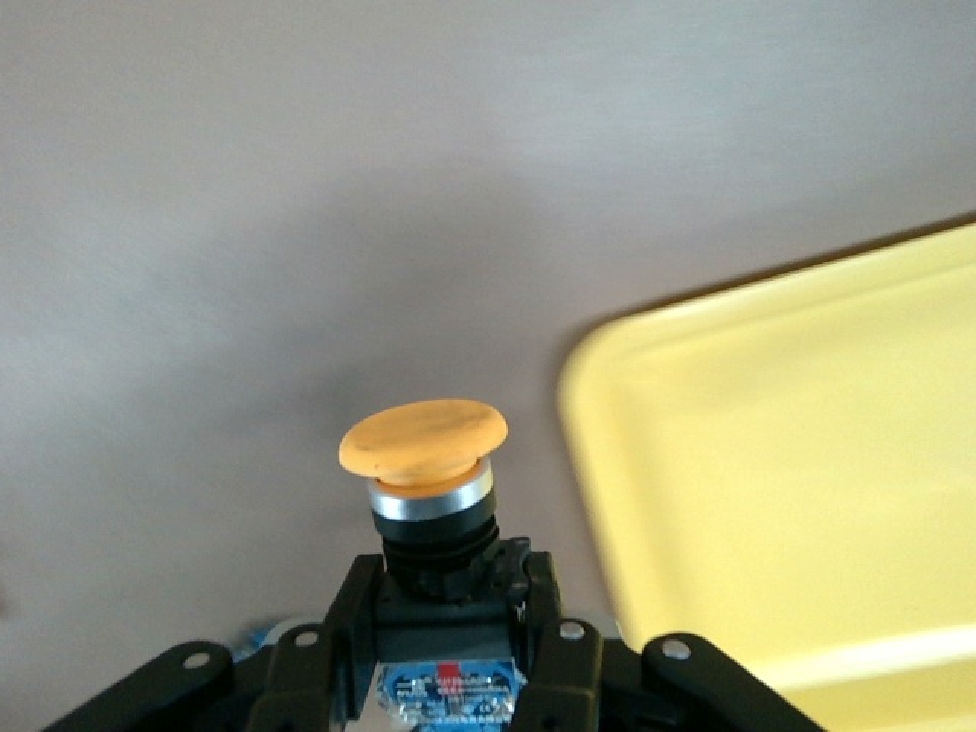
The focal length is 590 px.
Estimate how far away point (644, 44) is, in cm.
23.8
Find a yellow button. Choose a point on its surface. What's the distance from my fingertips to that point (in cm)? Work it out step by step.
Where the fingertips would meet: at (452, 583), depth: about 16.4 cm
Yellow button: at (421, 443), depth: about 13.6 cm
Ahead = object depth - fingertip depth = 13.6 - 16.4 = -2.8 cm
Right of the fingertips: about -0.5 cm
Down from the fingertips: about -4.3 cm
Straight-line distance = sqrt(ahead^2 + right^2 + down^2) = sqrt((-2.8)^2 + (-0.5)^2 + (-4.3)^2) = 5.2 cm
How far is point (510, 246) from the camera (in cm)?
26.7
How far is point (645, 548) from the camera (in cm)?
30.6
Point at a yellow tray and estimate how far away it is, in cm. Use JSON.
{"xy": [770, 433], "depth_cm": 28.6}
